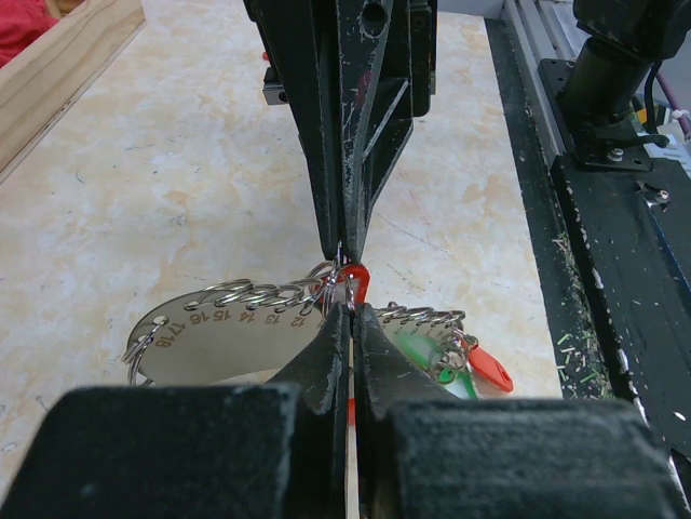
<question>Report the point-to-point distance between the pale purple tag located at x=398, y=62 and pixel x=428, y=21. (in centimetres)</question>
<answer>I don't see the pale purple tag anywhere in the frame.</answer>
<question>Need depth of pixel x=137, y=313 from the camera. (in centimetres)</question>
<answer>26.2 centimetres</answer>
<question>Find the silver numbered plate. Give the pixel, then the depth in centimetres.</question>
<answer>x=216, y=337, 16.0 centimetres</answer>
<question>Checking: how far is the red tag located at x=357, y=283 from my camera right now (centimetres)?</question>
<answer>15.4 centimetres</answer>
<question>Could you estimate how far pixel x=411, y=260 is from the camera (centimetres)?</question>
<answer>30.2 centimetres</answer>
